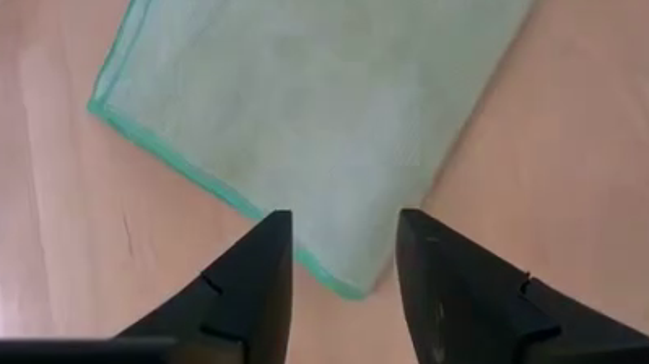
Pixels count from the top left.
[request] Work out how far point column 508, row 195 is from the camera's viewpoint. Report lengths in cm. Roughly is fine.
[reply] 21 centimeters from the camera.
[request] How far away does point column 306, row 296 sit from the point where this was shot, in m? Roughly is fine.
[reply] Around 0.24 meters.
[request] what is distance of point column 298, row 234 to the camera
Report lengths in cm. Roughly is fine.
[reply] 25 centimeters or so.
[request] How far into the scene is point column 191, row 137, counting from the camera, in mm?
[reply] Looks like 274 millimeters.
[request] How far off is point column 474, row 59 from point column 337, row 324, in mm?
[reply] They're about 127 millimeters apart.
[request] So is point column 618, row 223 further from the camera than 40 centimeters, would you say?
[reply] no
